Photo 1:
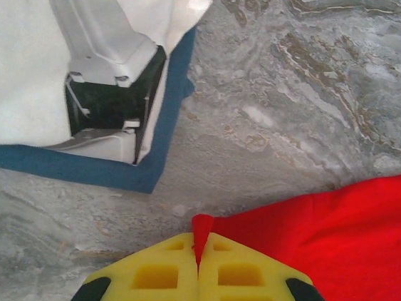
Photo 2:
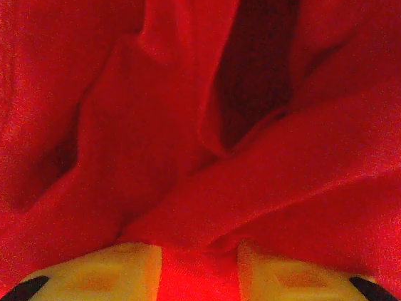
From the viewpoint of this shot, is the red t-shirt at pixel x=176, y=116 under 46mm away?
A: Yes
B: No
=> B: No
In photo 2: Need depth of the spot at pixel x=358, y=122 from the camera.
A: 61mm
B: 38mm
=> A: 61mm
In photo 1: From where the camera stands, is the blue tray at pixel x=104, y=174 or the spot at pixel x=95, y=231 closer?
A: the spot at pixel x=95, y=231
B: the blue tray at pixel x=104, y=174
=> B: the blue tray at pixel x=104, y=174
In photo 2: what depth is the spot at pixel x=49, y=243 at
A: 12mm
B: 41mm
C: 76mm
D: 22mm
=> C: 76mm
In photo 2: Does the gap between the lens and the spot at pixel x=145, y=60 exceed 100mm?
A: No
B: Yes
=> A: No
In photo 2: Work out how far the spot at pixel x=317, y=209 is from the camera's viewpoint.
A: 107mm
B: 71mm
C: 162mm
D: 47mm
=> B: 71mm
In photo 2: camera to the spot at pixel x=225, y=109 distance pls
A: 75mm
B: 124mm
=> A: 75mm
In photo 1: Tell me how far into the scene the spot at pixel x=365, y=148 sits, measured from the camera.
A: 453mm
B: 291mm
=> B: 291mm
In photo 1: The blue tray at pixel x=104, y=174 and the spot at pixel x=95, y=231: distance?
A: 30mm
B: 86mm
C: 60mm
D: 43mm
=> C: 60mm
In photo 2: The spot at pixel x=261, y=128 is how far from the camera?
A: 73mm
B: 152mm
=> A: 73mm
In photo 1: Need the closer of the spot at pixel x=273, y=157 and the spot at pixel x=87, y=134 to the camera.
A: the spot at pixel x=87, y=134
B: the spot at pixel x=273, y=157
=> A: the spot at pixel x=87, y=134
